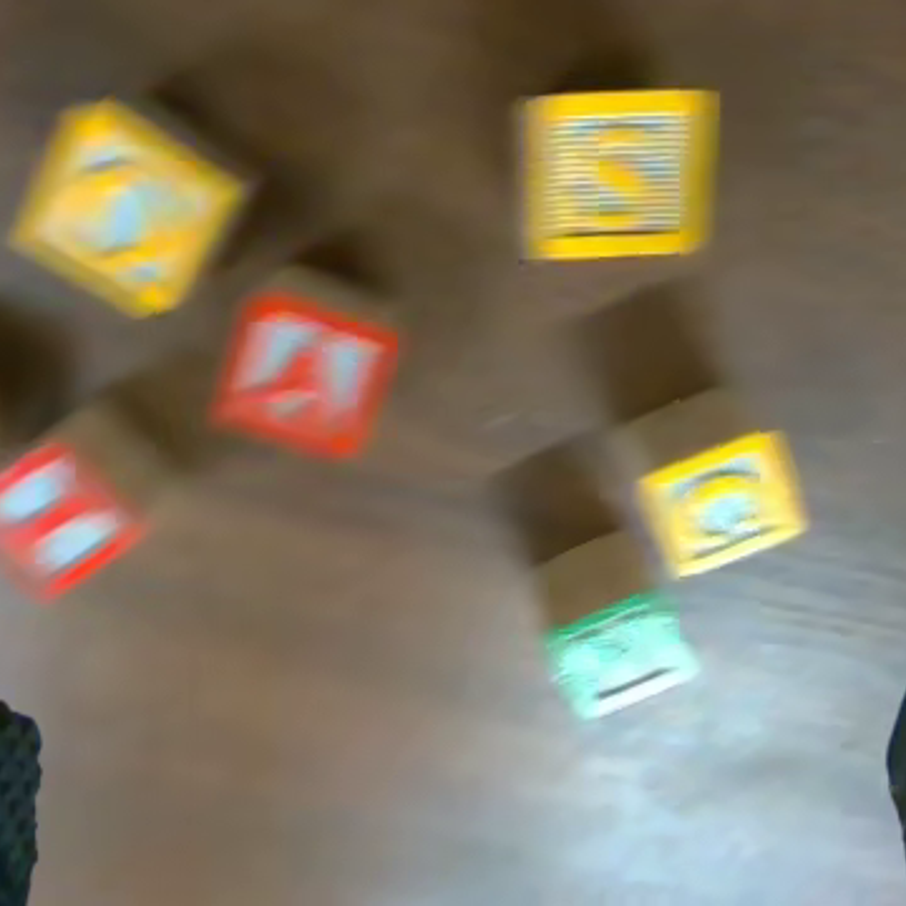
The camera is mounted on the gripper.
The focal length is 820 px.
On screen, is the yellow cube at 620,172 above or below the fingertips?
In the picture, the yellow cube at 620,172 is above the fingertips.
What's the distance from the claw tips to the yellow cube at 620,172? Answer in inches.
My estimate: 4.4 inches.
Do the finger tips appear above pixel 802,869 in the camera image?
Yes.
